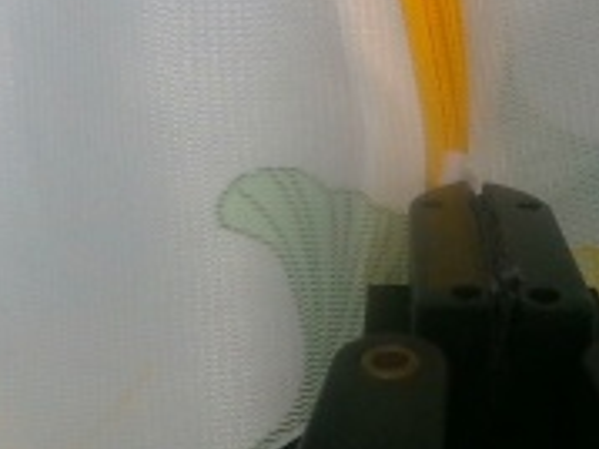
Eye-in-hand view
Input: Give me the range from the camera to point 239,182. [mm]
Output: The camera is 120 mm from point 239,182.
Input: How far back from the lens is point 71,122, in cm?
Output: It's 12.1 cm away.
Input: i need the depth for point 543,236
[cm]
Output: Point 543,236 sits about 8.5 cm away.
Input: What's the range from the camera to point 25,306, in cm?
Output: The camera is 12.0 cm from point 25,306.
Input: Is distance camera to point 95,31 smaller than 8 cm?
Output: nope
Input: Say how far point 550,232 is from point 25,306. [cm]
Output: ~8.2 cm
